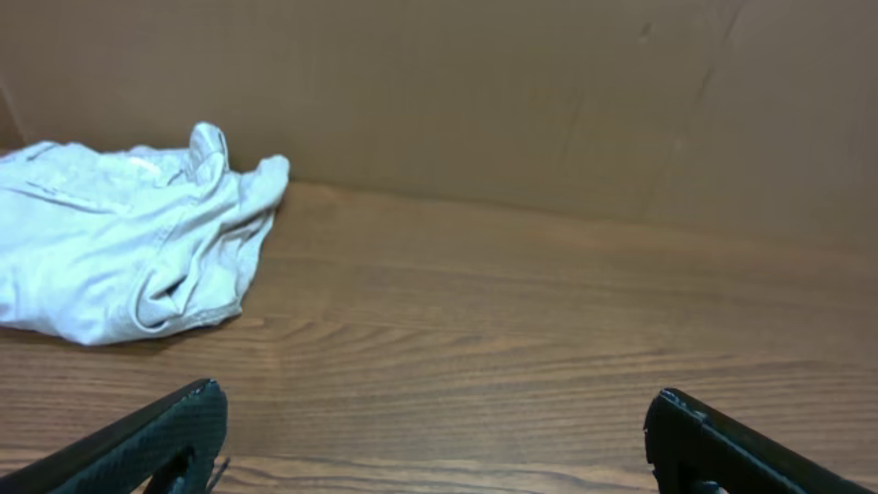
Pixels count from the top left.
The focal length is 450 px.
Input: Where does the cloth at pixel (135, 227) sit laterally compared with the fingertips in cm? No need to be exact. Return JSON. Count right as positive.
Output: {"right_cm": -26}
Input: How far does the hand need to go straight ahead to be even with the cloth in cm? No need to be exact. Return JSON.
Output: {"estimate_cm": 27}
